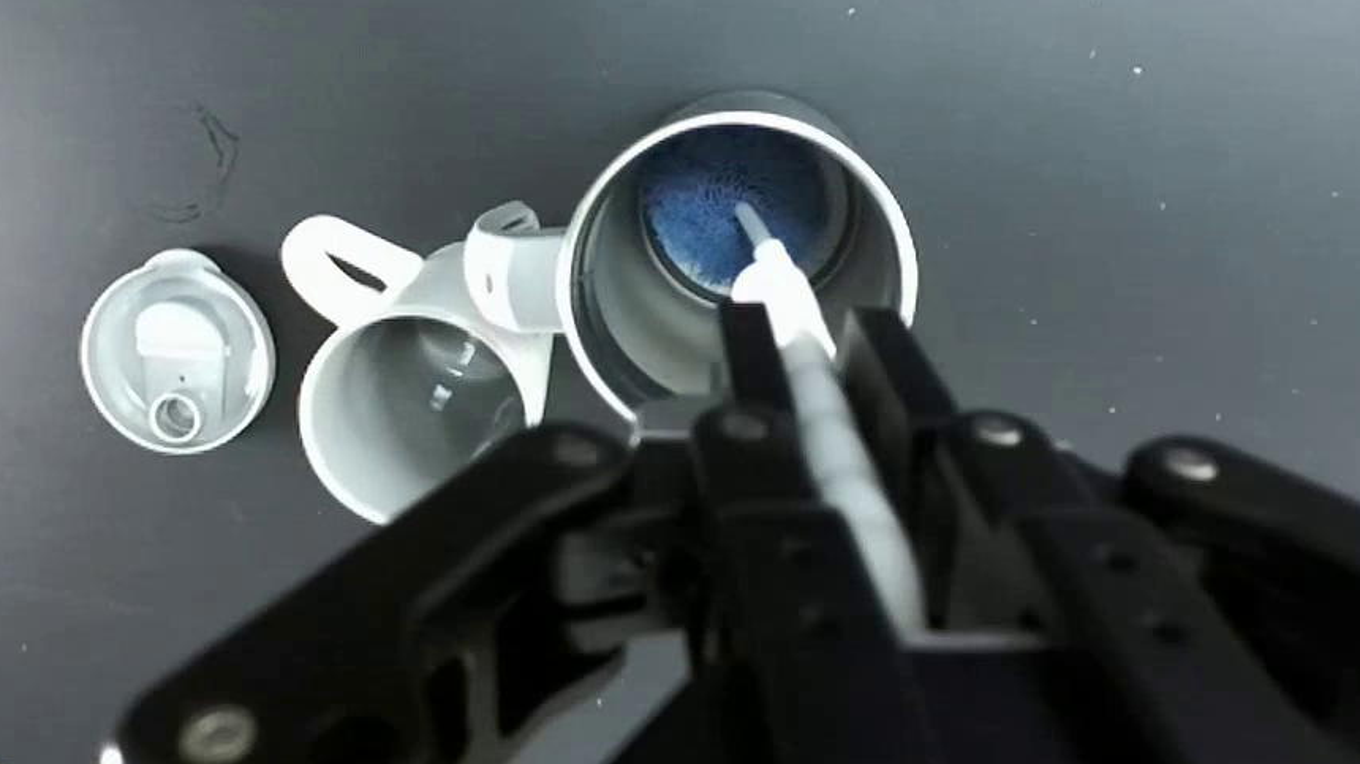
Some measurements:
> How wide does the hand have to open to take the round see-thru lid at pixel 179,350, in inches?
about 3 in
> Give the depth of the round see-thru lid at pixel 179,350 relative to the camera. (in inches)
about 21 in
